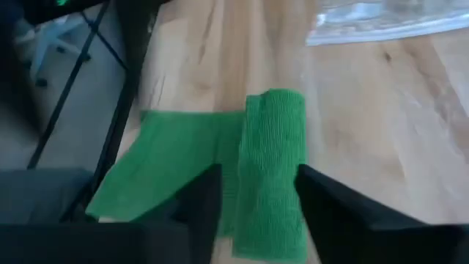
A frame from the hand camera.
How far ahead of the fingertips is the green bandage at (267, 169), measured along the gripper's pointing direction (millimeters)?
roughly 48 millimeters
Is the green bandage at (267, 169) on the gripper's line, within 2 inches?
yes
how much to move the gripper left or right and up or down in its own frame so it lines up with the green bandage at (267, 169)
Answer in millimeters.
9 millimeters right; 25 millimeters down
